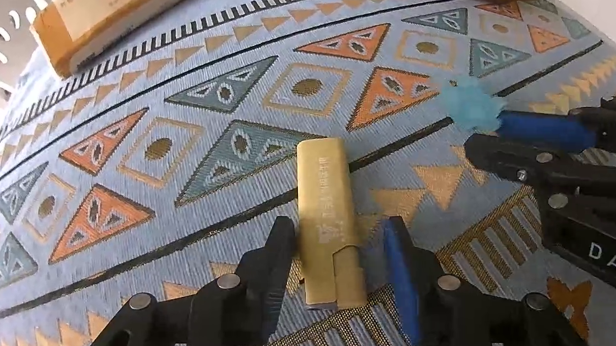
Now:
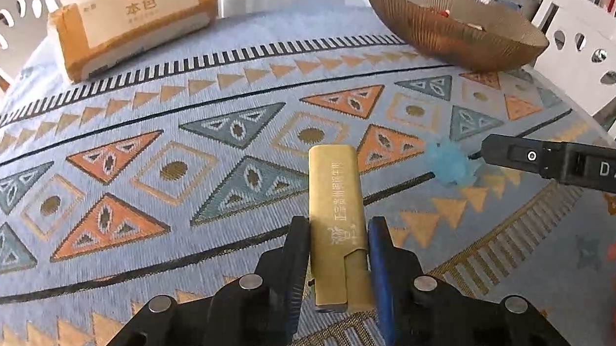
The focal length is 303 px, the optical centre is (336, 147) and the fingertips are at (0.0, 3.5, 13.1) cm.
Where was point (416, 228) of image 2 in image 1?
[434, 186]
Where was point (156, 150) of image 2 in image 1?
[141, 130]
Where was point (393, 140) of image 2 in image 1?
[402, 82]
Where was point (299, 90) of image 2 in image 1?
[293, 40]
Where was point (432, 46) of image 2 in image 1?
out of view
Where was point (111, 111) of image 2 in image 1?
[100, 98]
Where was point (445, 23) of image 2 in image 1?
out of view
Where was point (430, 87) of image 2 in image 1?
[443, 21]
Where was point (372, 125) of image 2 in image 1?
[378, 68]
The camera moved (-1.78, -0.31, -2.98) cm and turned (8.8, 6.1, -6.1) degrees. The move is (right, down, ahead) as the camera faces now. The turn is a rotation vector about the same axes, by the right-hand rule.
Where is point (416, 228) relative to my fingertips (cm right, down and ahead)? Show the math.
Same point in image 1: (434, 186)
Lens distortion: small
Corrected for the turn = (434, 186) rotated by (-8.8, -6.1, 6.1) degrees = (395, 242)
Parallax in x = 395 - 416 = -21 px
Pixels from centre = 395 - 336 = 59 px
Depth = (focal length * move right - pixels from centre * move ahead) / parallax = (303 * (-1.78) - 59 * (-2.98)) / (-21) = (-539.34 - (-175.82)) / (-21) = -363.52 / (-21) = 17.3 cm
Right of the camera ~ 4.8 cm
Down from the camera ~ 4.9 cm
Offset = (right, down, depth) - fingertips = (4.8, 4.9, 17.3) - (0.0, 3.5, 13.1) = (4.8, 1.4, 4.2) cm
Is that point where the fingertips would close? no
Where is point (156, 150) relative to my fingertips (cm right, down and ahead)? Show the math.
Same point in image 1: (141, 130)
Lens distortion: too large to triangulate
Depth by eye ~ 18.4 cm
Right of the camera ~ -12.5 cm
Down from the camera ~ 0.2 cm
Offset = (right, down, depth) - fingertips = (-12.5, 0.2, 18.4) - (0.0, 3.5, 13.1) = (-12.5, -3.3, 5.3) cm
Is that point where the fingertips would close? no
